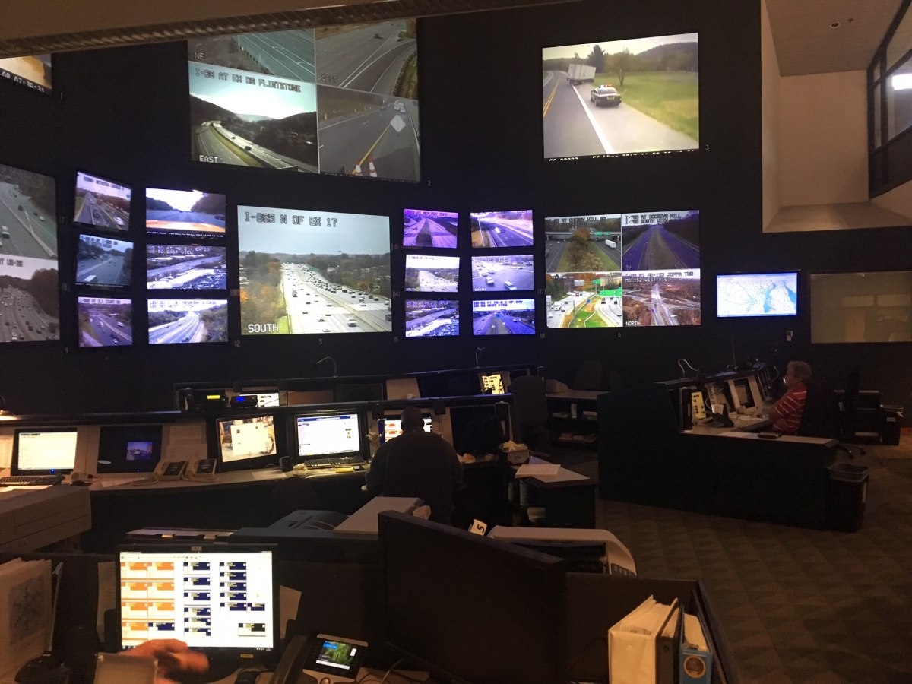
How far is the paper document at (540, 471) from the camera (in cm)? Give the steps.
Endpoints: (516, 471), (559, 468)
Real span ≈ 31.4 cm
Span in pixels = √((559 - 516)² + (471 - 468)²) = 43 px
Focal length ≈ 620 px
Distance = focal length × real span / span in pixels = 620 × 31.4 / 43 = 452.7 cm
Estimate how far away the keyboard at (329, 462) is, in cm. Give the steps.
Endpoints: (303, 463), (362, 460)
Real span ≈ 43.4 cm
Span in pixels = √((362 - 303)² + (463 - 460)²) = 59 px
Distance = focal length × real span / span in pixels = 620 × 43.4 / 59 = 456.1 cm
